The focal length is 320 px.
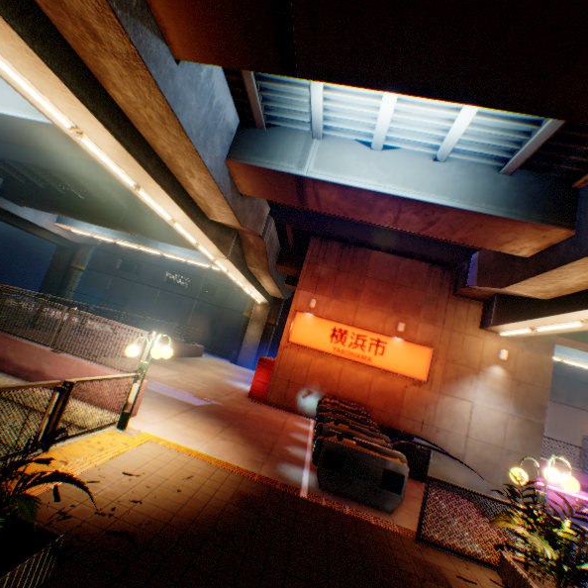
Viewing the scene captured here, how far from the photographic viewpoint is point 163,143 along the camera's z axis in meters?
7.83

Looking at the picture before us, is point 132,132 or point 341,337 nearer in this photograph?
point 132,132

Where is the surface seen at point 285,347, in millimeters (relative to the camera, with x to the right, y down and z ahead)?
(-444, 2667, 15835)

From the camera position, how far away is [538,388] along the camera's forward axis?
14626mm

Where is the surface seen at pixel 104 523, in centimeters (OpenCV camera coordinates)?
(-247, 297, 414)

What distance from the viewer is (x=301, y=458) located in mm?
8958

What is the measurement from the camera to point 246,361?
29.1 m

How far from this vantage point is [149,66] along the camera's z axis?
5.53 meters

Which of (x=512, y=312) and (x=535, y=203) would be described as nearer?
(x=535, y=203)

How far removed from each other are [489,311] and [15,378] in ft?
57.3

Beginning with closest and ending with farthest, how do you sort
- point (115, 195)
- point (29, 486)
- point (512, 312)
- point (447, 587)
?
1. point (29, 486)
2. point (447, 587)
3. point (512, 312)
4. point (115, 195)

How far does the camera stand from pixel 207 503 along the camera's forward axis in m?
5.33

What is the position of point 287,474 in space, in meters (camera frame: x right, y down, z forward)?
(-0.16, 4.24, 7.56)

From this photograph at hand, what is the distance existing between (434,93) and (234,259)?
501 inches

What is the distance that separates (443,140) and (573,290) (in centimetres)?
614

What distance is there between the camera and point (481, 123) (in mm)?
7698

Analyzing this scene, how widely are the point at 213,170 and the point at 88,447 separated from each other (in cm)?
720

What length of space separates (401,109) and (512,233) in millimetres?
4692

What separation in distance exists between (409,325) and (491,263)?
4.66 m

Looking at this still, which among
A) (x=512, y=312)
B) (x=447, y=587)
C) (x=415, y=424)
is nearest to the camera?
(x=447, y=587)

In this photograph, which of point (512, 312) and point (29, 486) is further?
point (512, 312)

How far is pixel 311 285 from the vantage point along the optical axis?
16.3 meters

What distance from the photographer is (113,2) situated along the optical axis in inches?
177
